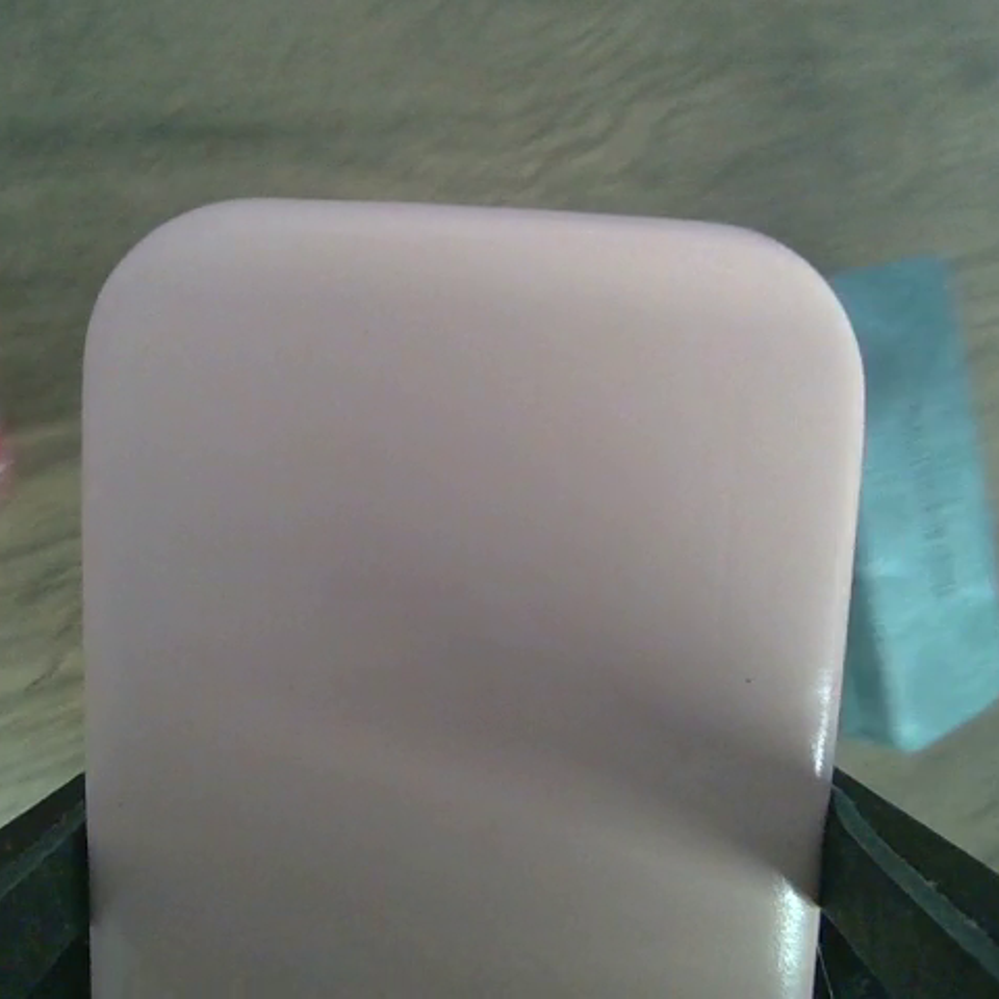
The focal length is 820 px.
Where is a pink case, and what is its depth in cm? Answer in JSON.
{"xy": [467, 625], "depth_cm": 7.1}
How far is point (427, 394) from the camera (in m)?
0.070
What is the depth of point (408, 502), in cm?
7.1
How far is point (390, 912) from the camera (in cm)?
7.3
